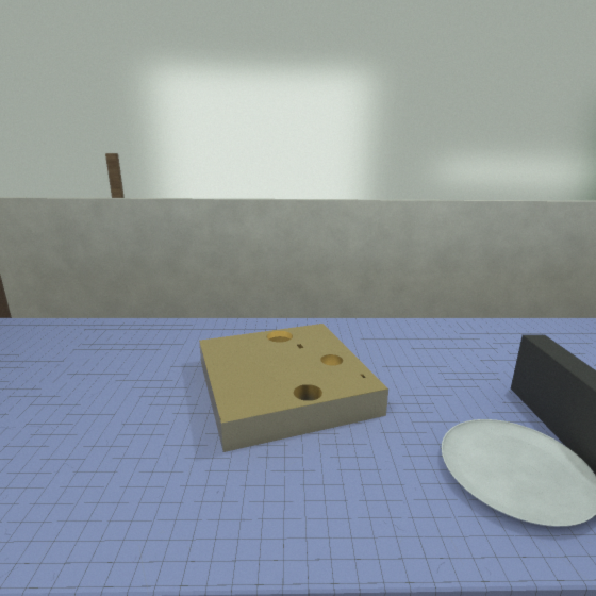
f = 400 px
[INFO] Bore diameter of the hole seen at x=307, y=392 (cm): 3.7
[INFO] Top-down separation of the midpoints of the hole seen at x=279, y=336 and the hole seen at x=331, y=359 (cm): 11.1
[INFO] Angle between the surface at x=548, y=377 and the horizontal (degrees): 90
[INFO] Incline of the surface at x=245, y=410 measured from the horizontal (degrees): 0
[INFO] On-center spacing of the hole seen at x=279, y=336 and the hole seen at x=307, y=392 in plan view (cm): 16.7
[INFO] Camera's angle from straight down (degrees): 70
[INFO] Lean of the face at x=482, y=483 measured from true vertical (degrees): 90
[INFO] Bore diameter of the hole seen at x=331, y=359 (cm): 3.3
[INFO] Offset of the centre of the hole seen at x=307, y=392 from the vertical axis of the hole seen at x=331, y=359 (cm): 9.2
